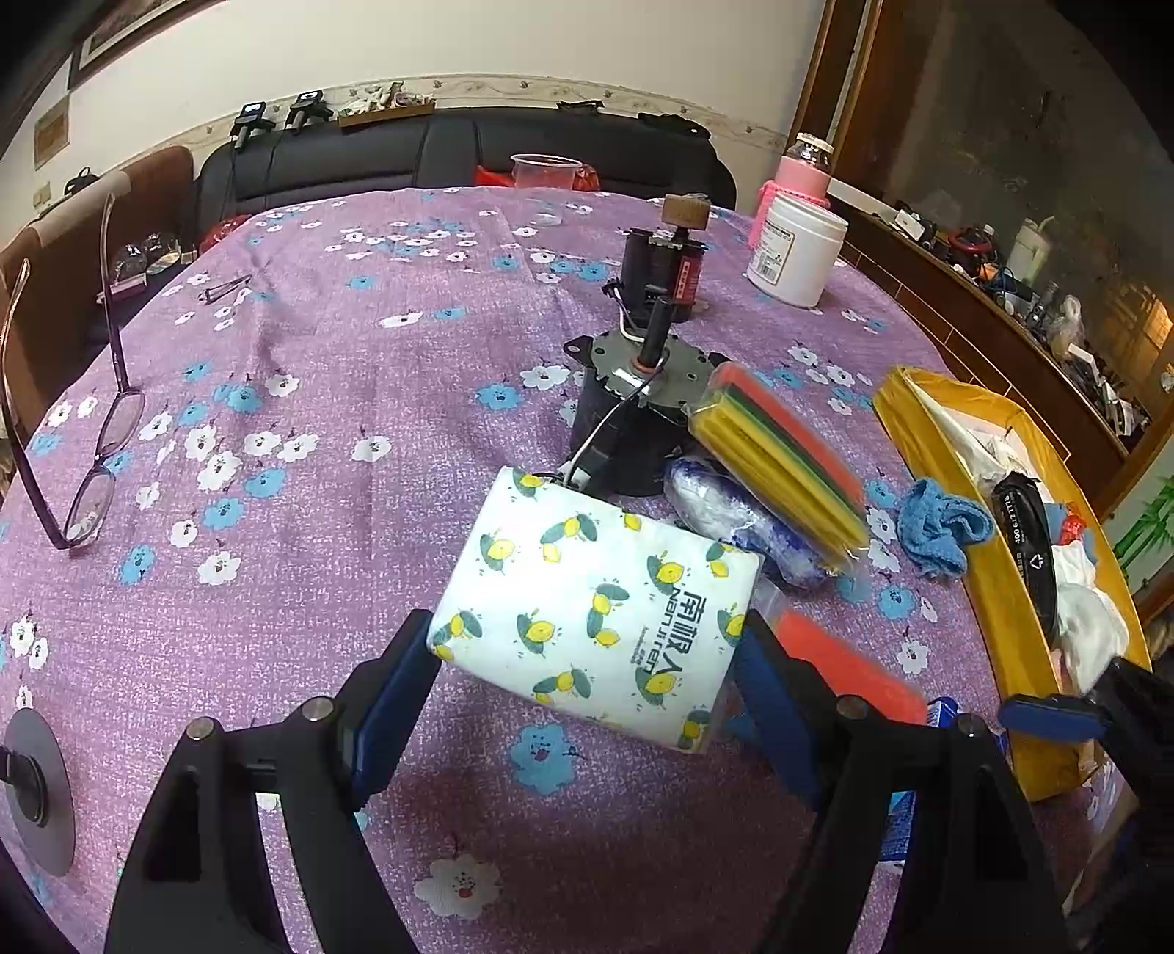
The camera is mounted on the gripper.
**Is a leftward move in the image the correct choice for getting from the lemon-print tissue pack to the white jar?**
no

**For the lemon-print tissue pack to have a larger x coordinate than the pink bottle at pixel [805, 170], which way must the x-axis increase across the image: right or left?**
left

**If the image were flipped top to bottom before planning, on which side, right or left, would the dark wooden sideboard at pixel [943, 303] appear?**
right

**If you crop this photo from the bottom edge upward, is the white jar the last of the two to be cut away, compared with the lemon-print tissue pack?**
yes

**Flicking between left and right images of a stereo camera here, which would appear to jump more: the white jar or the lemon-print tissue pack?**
the lemon-print tissue pack

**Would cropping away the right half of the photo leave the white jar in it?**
no

